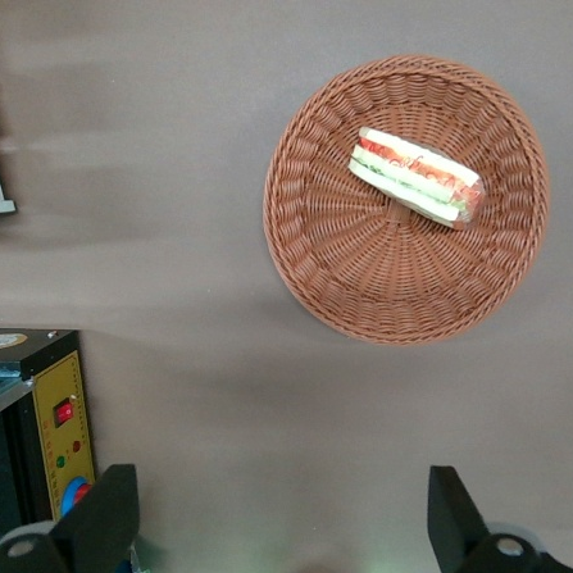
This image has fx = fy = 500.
Prompt: Going sideways, which direction moves the gripper toward the sandwich: right or left?
Response: Right.

Prompt: From the gripper's point of view, is the basket at pixel (x=346, y=255) more than 3 centimeters off center from its aim line?
Response: Yes.

Prompt: which way vertically in the image should the gripper go to move toward the sandwich, down or up?
Response: Up.

Prompt: Does 20 centimeters of forward motion undershoot the basket at pixel (x=346, y=255), in terms of where the gripper's fingertips end up?
Response: Yes.

